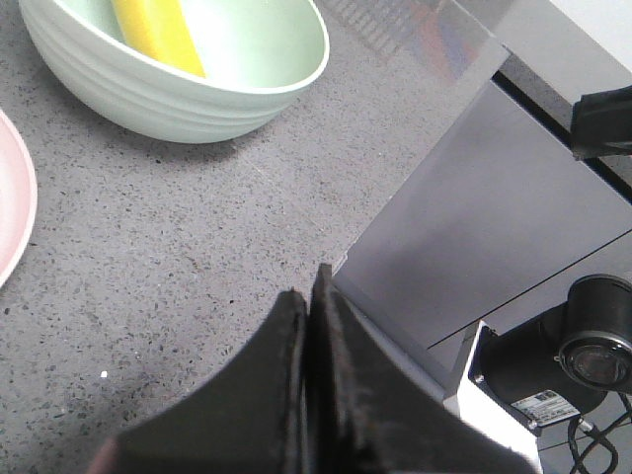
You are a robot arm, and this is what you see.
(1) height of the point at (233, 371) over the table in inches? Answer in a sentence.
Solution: Its height is 7.0in.
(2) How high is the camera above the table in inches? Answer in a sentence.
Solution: It's 9.9in up.
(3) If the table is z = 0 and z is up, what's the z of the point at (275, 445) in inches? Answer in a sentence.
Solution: It's 7.7in up.
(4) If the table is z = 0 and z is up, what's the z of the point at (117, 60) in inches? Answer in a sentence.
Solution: It's 3.5in up.
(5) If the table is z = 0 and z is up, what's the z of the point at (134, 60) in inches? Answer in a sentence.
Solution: It's 3.8in up.
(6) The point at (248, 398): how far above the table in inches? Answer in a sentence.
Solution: Its height is 7.3in.
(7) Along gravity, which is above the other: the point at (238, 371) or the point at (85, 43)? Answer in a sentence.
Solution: It's the point at (238, 371).
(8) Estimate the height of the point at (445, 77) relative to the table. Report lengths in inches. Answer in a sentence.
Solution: It's 0.0in up.
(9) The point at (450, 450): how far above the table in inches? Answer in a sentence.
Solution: It's 8.1in up.
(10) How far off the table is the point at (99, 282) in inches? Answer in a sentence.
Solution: It's 0.0in up.
